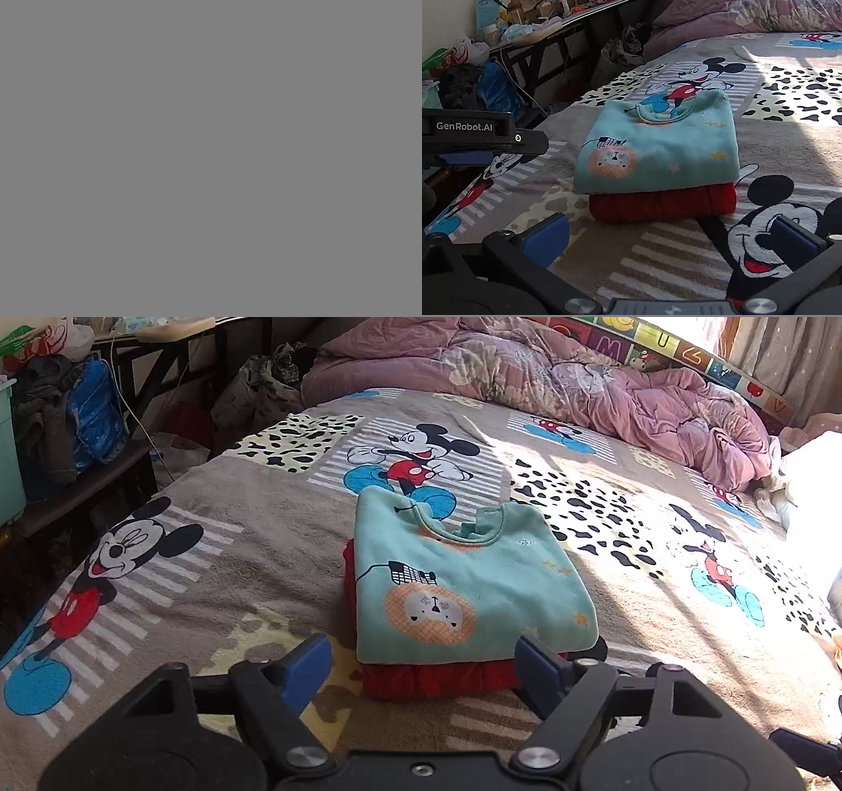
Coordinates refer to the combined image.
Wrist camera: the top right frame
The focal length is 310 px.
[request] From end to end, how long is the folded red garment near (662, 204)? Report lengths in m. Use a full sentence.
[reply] Measured end to end, the folded red garment near (662, 204) is approximately 0.187 metres.
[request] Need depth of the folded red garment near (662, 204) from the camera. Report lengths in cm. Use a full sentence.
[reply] The camera sees the folded red garment near (662, 204) at a depth of 37.3 centimetres.
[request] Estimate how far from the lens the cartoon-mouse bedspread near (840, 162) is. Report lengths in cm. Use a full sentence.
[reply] From the lens, the cartoon-mouse bedspread near (840, 162) is about 40.1 centimetres away.
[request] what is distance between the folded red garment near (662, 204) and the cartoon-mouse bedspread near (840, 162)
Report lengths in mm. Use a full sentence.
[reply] The 3D distance between the folded red garment near (662, 204) and the cartoon-mouse bedspread near (840, 162) comes to 263 millimetres.
